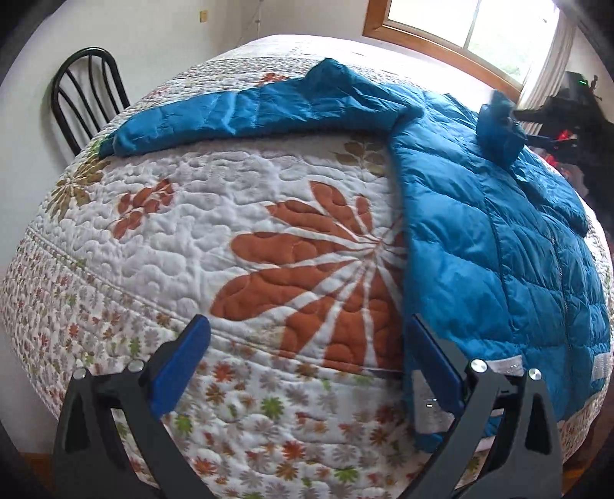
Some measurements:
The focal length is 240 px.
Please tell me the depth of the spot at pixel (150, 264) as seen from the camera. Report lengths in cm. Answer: 14.9 centimetres
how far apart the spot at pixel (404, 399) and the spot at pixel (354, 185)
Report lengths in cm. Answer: 17.3 centimetres
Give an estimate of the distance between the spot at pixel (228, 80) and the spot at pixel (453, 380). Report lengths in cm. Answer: 50.7 centimetres
